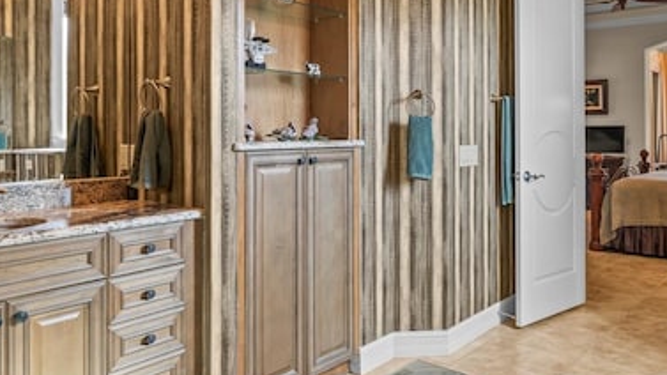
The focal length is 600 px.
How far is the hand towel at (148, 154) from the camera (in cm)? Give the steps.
Opposite edges: (153, 109), (150, 190)
True span: about 32.5 cm
Span in the image = sqrt((153 - 150)^2 + (190 - 109)^2) = 81 px
Distance = focal length * true span / span in the image = 600 * 32.5 / 81 = 240.7 cm
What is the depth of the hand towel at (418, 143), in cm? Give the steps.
Opposite edges: (420, 115), (420, 180)
True span: about 34.2 cm
Span in the image = 180 - 115 = 65 px
Distance = focal length * true span / span in the image = 600 * 34.2 / 65 = 315.7 cm
